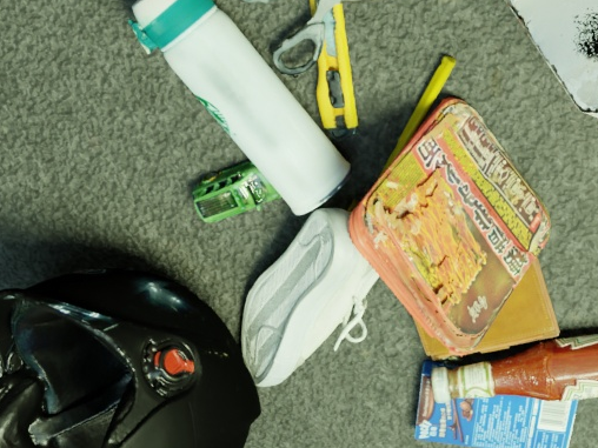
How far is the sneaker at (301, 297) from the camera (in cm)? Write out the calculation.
Opposite edges: (241, 346), (377, 274)
Physical size parallel to the image plane ≈ 14.5 cm
Apparent size = √((377 − 241)² + (346 − 274)²) = 154 px
Focal length ≈ 1080 px
Distance from the camera = focal length × physical size / apparent size = 1080 × 14.5 / 154 = 101.7 cm
